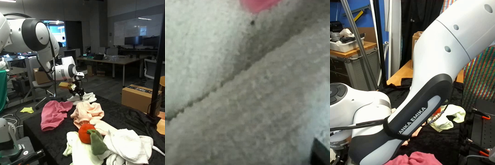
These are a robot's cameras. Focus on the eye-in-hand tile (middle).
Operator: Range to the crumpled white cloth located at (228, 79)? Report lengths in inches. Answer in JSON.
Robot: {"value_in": 6.8}
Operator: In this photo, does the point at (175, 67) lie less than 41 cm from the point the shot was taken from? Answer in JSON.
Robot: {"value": true}
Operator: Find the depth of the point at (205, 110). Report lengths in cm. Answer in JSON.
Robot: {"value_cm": 15.7}
